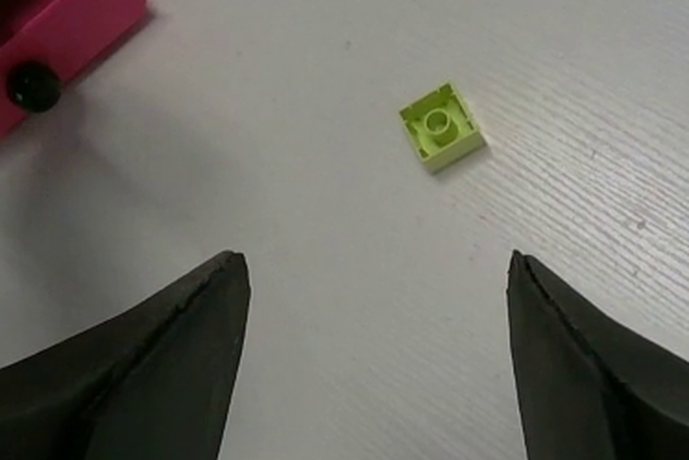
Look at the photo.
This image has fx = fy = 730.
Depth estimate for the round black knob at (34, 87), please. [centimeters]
Around 42.5 centimeters.

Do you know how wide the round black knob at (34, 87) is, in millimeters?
Somewhere near 30 millimeters.

